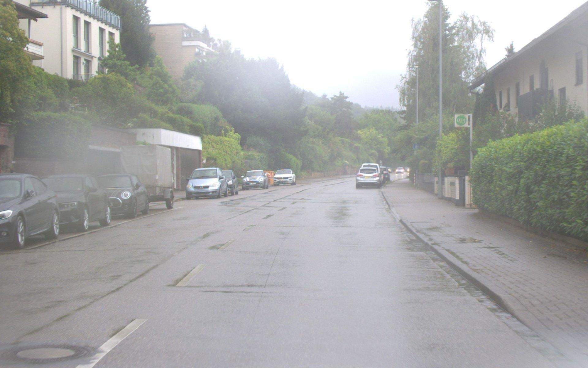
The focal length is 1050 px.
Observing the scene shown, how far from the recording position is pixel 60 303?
1167 cm

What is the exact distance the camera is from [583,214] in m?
17.5

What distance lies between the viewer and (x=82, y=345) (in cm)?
889

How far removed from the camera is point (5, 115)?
38065mm

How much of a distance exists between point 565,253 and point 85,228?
1402cm

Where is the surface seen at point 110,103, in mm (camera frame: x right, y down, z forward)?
(-10352, -4334, 59900)

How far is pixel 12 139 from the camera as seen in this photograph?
3767 cm

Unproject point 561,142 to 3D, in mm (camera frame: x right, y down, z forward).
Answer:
(5109, -711, 19894)

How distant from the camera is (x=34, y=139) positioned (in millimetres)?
39280

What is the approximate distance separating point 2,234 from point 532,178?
1108 centimetres

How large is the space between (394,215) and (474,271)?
14.7m

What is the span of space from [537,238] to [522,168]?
479 centimetres

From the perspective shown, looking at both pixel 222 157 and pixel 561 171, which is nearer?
pixel 561 171

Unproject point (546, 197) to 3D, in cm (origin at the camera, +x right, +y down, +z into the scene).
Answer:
(521, 34, 2146)

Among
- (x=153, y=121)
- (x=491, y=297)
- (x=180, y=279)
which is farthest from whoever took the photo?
(x=153, y=121)

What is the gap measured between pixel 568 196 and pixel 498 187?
895 centimetres

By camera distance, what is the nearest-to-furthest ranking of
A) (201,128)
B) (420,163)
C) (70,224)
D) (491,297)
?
1. (491,297)
2. (70,224)
3. (201,128)
4. (420,163)

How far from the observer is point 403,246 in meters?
19.2

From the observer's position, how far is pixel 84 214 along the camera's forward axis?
25.6m

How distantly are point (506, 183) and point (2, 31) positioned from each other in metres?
18.3

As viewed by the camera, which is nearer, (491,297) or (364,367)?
(364,367)

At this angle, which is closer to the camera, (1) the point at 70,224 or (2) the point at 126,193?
(1) the point at 70,224

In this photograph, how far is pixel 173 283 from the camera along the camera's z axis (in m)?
13.4
